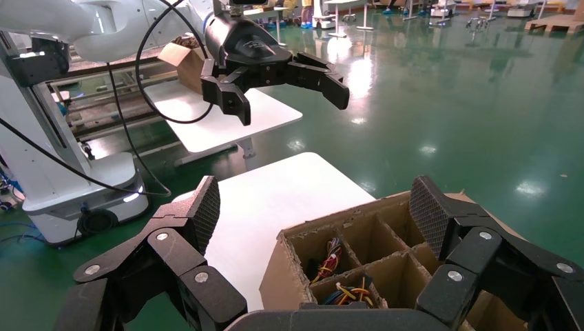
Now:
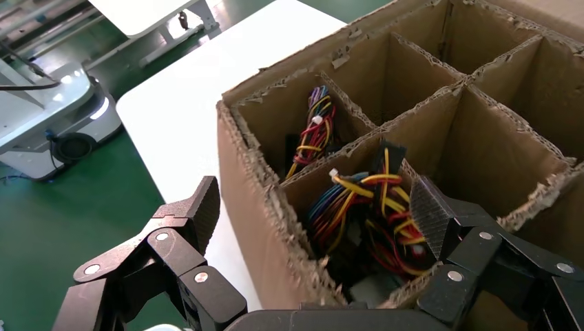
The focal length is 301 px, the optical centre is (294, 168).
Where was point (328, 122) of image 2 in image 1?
[337, 257]
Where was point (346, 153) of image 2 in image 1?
[345, 275]
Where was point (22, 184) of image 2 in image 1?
[33, 245]
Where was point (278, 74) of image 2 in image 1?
[314, 226]
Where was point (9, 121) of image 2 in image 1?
[58, 189]
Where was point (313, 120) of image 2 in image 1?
[331, 255]
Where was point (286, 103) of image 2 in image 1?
[314, 241]
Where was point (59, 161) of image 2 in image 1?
[79, 231]
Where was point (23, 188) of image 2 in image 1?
[32, 249]
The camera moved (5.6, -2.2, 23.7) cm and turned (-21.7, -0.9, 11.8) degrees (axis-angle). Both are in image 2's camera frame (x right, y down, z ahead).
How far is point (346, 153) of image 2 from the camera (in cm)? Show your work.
In image 1: (345, 275)
Lens distortion: small
Corrected for the turn = (345, 275) rotated by (21.7, 0.9, -11.8) degrees = (356, 145)
Shift in x = 356 - 346 = 10 px
Pixels from centre = 356 - 294 = 62 px
Depth = (focal length * move right - pixels from centre * move ahead) / shift = (301 * 5.6 - 62 * 23.7) / 10 = (1685.6 - 1469.4) / 10 = 216.2 / 10 = 21.6 cm
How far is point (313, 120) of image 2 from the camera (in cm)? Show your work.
In image 1: (331, 255)
Lens distortion: small
Corrected for the turn = (331, 255) rotated by (21.7, 0.9, -11.8) degrees = (340, 130)
Shift in x = 340 - 313 = 27 px
Pixels from centre = 340 - 294 = 46 px
Depth = (focal length * move right - pixels from centre * move ahead) / shift = (301 * 5.6 - 46 * 23.7) / 27 = (1685.6 - 1090.2) / 27 = 595.4 / 27 = 22.1 cm
